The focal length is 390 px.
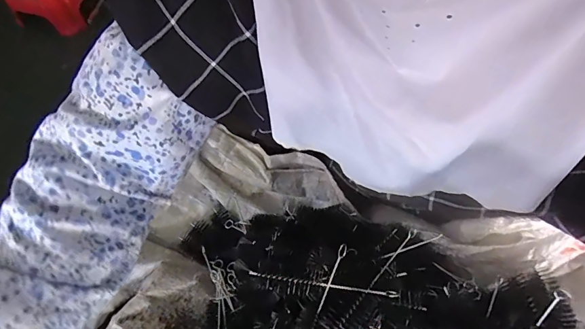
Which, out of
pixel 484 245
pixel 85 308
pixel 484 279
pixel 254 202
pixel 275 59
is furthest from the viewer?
pixel 254 202

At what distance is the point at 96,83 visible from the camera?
0.245 meters

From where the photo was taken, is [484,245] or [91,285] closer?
[91,285]

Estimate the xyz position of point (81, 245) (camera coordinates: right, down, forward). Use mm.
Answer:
(-146, 56, 266)

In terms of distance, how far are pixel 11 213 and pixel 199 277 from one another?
233mm

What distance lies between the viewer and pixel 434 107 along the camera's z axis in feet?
0.551

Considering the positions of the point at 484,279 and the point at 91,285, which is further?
the point at 484,279

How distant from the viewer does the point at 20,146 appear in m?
1.595

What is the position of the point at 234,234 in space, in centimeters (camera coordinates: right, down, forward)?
(-7.3, 8.7, 48.3)

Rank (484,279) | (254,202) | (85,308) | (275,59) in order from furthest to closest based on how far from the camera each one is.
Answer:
(254,202)
(484,279)
(85,308)
(275,59)

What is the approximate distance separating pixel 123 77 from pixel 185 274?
284 mm

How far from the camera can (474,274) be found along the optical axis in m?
0.396

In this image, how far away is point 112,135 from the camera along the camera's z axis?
247 mm

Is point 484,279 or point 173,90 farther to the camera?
point 484,279

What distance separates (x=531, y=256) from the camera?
356mm

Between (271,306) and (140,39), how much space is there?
0.723 ft

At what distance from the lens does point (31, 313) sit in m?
0.243

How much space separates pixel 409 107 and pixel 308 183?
290 millimetres

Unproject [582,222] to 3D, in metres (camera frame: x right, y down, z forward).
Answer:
(0.230, 0.046, 0.305)

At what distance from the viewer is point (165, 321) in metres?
0.427

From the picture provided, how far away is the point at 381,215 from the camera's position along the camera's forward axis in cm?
37.5

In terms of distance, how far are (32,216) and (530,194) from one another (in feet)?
1.008

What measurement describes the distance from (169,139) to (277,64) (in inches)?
3.64
